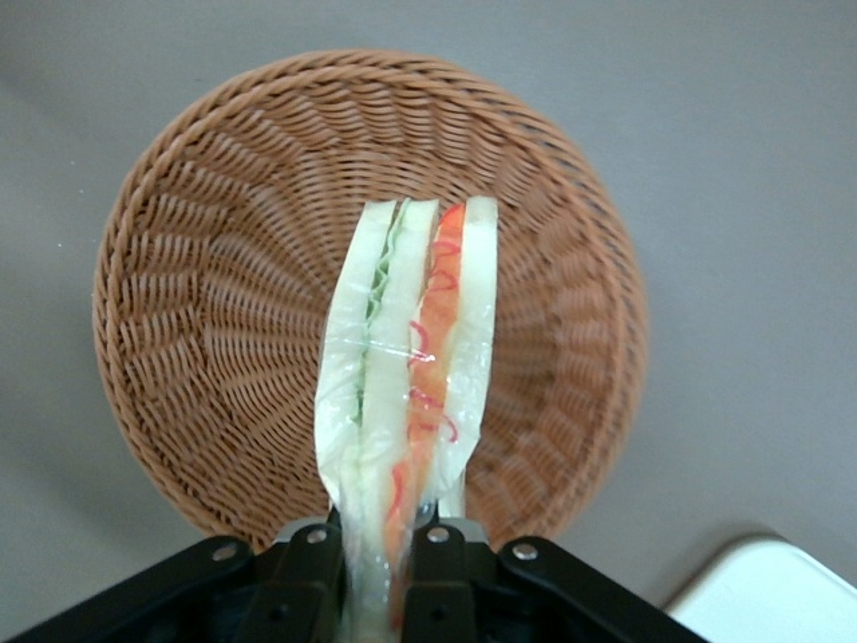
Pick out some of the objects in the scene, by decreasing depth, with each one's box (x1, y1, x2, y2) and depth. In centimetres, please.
white plastic object: [666, 537, 857, 643]; 33.9 cm
brown wicker basket: [94, 50, 647, 548]; 31.0 cm

